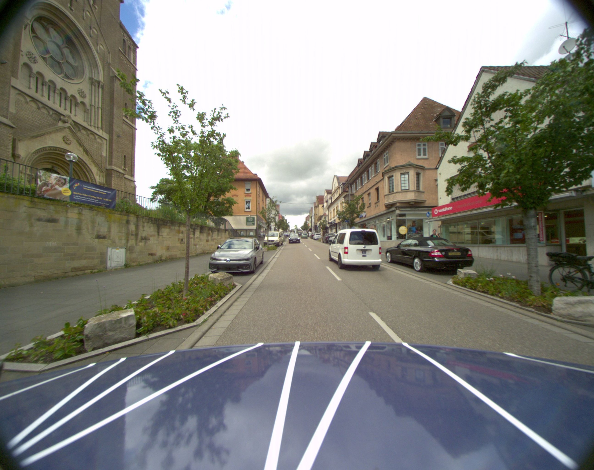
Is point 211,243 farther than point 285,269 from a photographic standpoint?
Yes

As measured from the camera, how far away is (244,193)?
3701cm

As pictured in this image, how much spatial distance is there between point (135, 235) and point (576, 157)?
594 inches

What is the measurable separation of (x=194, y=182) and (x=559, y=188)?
8092mm

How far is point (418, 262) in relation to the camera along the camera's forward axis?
27.7ft

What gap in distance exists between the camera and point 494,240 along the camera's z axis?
1114cm

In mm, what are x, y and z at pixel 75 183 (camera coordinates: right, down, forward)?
(-8110, -1952, 7577)

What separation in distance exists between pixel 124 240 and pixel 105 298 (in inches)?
190

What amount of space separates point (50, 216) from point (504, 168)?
41.9 feet

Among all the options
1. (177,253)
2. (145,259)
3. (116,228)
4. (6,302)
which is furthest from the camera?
(177,253)

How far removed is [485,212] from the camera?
10.6 m

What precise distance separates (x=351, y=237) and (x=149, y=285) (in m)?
7.24

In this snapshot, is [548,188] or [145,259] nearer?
[548,188]

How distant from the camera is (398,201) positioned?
18724 millimetres

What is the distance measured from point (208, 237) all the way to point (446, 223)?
17530 millimetres

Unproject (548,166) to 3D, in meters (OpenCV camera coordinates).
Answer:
(5.17, -1.45, 4.30)

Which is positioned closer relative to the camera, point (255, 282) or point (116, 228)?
point (255, 282)

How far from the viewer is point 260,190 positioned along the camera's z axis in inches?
1582

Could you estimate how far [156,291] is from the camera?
6.16 meters

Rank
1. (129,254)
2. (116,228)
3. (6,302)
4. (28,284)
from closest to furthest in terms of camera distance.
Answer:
(6,302), (28,284), (116,228), (129,254)

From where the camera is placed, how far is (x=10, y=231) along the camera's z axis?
19.3 feet

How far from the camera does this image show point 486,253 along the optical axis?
1172 centimetres

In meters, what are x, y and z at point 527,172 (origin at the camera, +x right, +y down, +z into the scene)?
(5.75, -1.61, 5.23)
